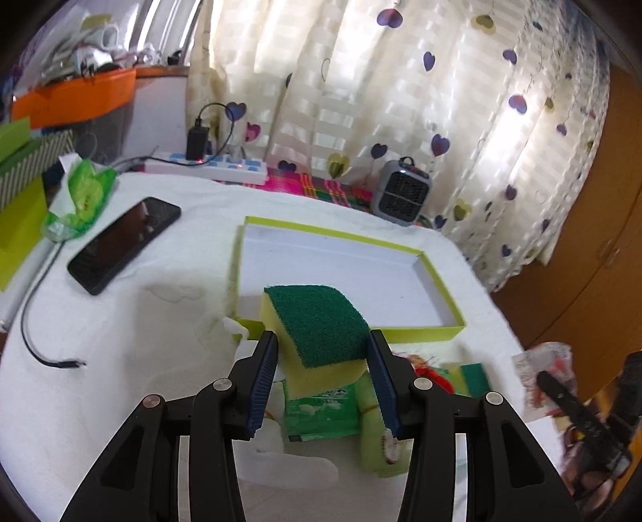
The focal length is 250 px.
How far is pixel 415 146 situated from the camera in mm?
544

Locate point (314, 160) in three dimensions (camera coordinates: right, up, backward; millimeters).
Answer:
(-13, 269, -550)

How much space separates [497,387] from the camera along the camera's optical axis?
257 mm

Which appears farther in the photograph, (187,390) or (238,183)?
(238,183)

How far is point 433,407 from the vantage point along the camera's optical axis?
0.062 metres

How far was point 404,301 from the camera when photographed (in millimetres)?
319

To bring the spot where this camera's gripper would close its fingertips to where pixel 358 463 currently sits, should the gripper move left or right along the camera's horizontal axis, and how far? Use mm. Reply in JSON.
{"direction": "right", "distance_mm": 32}

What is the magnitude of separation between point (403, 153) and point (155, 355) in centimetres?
63.8

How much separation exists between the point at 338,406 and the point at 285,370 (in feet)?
0.297

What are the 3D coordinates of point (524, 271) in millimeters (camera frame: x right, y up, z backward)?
(893, 7, -810)

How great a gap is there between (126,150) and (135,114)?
0.094m

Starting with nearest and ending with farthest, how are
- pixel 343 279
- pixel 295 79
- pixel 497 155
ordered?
pixel 343 279, pixel 295 79, pixel 497 155

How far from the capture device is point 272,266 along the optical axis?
285mm

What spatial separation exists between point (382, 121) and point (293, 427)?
1.912 feet

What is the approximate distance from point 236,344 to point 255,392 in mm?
142

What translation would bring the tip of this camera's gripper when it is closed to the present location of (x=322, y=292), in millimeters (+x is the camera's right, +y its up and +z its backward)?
(1, 24, -2)

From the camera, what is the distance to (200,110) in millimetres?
383

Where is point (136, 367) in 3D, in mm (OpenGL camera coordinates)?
(-150, -77, -150)

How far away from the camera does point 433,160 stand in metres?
0.578

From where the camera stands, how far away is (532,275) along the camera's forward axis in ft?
2.539

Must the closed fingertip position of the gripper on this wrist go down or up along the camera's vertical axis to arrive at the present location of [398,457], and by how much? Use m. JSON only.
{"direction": "down", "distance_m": 0.093}

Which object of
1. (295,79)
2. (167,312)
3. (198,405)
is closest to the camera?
(198,405)

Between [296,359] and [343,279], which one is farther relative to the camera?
[343,279]

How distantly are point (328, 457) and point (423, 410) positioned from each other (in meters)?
0.137

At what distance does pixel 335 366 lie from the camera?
103mm

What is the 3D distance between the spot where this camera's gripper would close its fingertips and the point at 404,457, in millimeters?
116

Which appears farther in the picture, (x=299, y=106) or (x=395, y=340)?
(x=299, y=106)
